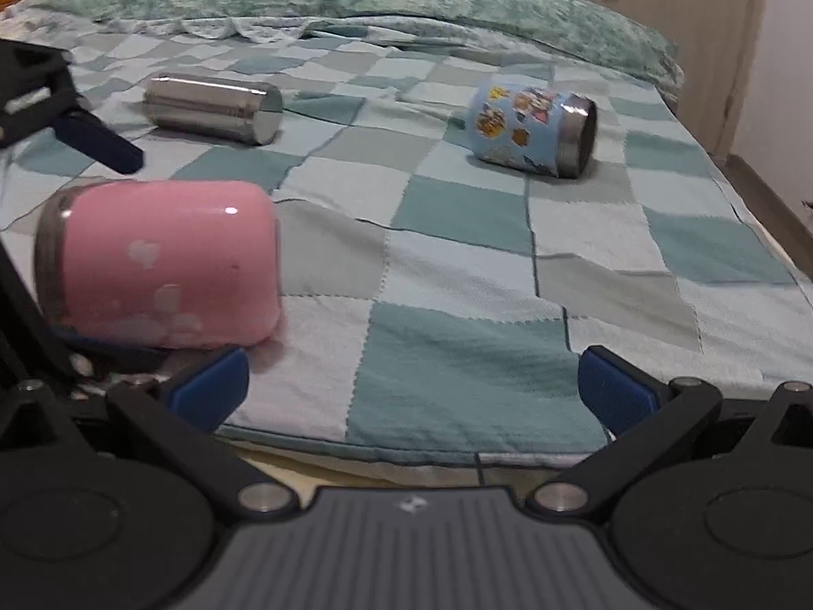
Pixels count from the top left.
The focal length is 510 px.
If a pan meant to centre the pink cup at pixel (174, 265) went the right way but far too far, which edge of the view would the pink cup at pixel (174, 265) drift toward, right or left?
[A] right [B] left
[A]

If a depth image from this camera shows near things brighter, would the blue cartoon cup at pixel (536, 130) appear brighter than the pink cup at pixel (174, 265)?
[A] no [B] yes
[A]

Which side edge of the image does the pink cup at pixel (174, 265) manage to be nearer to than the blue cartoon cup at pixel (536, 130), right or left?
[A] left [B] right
[A]

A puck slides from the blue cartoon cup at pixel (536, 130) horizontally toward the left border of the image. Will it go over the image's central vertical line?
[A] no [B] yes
[B]

